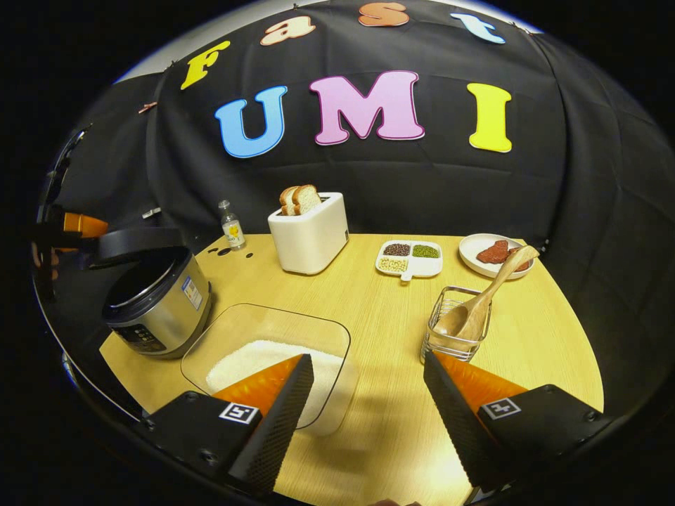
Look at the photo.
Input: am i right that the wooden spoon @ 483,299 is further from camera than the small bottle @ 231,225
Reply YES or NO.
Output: NO
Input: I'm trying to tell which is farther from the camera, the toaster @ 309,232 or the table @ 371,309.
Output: The toaster
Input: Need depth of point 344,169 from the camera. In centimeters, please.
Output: 68.9 cm
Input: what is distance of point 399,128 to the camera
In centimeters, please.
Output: 58.0 cm
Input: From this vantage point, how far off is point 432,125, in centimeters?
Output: 54.7 cm
